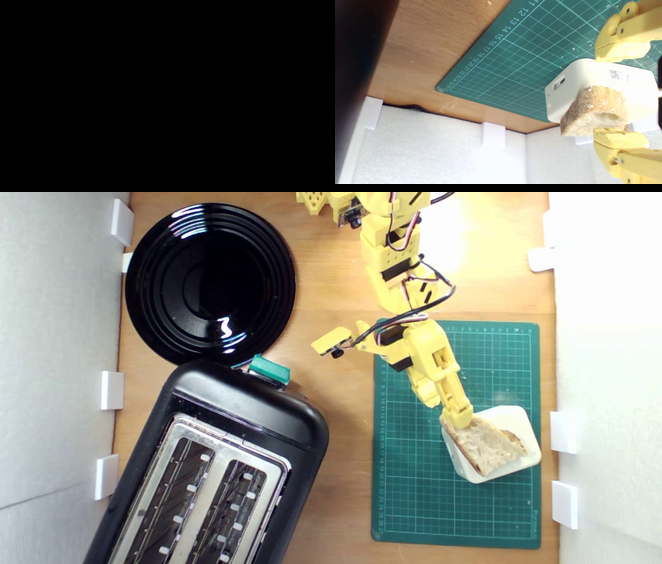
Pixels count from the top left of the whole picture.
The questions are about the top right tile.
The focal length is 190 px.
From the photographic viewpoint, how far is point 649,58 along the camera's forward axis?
0.264 m

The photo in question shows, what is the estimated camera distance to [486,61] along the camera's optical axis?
286 millimetres

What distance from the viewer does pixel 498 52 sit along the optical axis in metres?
0.269

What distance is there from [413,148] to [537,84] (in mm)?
309

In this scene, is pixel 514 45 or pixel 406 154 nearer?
pixel 514 45

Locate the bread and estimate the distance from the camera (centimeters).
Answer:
(594, 110), 22.0 centimeters

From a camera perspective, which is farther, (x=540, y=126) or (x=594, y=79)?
(x=540, y=126)

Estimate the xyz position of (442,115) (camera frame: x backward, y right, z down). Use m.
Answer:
(-0.502, -0.133, 0.054)

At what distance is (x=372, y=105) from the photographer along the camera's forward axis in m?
0.416

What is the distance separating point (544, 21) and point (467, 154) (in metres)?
0.385

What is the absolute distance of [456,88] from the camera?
0.367m

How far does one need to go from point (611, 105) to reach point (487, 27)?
16.9 centimetres

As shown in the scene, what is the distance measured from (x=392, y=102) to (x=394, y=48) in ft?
0.692

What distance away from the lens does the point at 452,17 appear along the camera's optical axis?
220mm

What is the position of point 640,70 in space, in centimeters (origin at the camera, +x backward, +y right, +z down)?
(-28.5, 22.1, -3.5)

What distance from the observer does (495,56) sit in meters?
0.278

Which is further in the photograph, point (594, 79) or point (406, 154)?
point (406, 154)

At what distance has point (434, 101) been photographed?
0.431 metres
